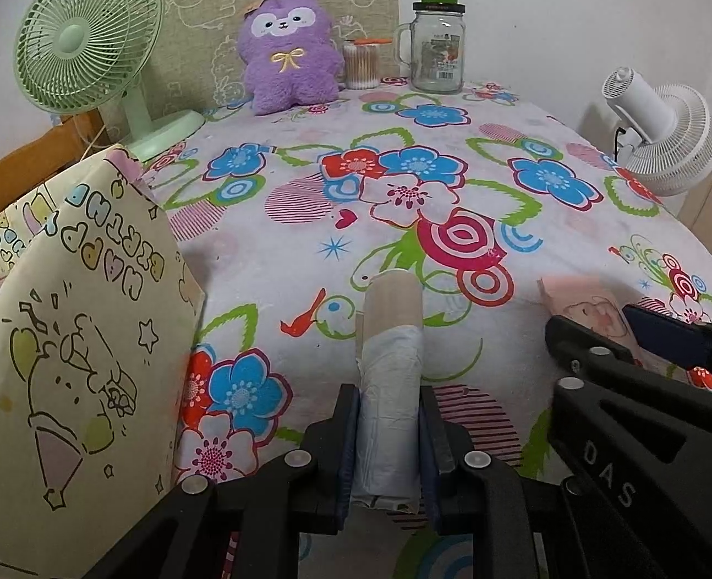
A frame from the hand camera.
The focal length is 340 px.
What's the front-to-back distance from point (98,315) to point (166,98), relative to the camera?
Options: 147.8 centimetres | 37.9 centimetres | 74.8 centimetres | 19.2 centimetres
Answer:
37.9 centimetres
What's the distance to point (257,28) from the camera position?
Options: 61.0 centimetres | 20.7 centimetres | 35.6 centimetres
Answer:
35.6 centimetres
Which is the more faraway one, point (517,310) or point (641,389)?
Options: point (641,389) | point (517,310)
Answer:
point (517,310)
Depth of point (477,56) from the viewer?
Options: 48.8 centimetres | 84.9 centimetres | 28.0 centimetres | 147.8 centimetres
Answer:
48.8 centimetres
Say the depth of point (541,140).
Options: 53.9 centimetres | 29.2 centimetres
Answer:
29.2 centimetres
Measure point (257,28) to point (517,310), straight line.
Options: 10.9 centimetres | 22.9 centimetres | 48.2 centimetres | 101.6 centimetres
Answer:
48.2 centimetres
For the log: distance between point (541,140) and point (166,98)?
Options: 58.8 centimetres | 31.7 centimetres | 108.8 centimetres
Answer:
58.8 centimetres
